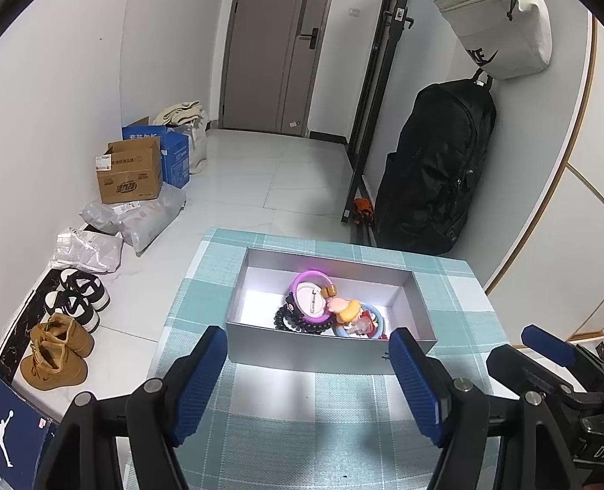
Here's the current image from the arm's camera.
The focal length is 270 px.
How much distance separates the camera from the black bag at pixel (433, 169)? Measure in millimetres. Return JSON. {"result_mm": 471}
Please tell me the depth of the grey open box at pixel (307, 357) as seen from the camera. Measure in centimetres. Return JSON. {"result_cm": 21.1}
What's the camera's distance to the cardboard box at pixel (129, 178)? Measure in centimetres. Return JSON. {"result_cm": 86.9}
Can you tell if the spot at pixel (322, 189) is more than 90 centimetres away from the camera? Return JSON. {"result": true}
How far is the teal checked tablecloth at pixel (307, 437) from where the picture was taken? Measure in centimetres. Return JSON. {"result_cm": 17.6}
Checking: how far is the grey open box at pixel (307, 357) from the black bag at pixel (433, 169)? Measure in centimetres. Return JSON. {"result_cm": 44.2}
